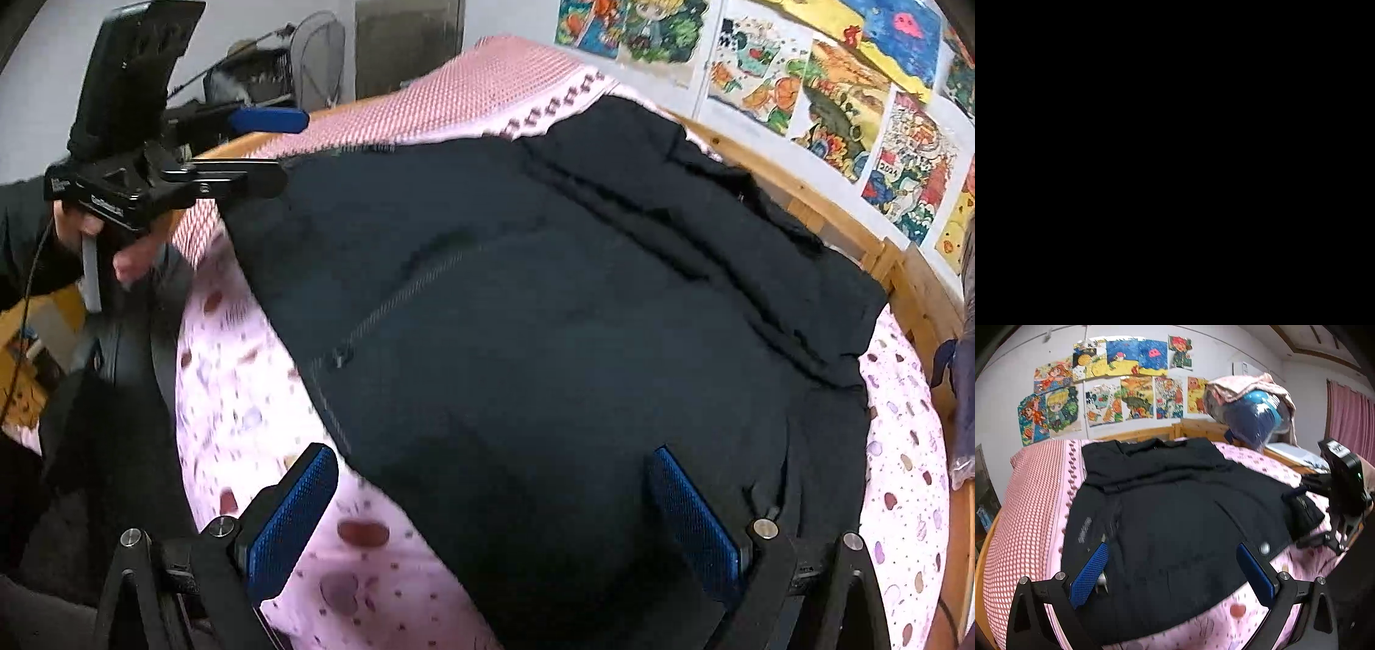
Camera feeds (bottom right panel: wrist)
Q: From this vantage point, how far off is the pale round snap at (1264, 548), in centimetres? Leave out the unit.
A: 15.5
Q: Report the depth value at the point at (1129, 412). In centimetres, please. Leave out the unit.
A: 97.7
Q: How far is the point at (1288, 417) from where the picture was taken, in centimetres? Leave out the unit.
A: 60.2
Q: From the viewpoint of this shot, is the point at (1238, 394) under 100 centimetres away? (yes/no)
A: Yes
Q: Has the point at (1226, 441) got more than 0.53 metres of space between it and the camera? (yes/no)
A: Yes
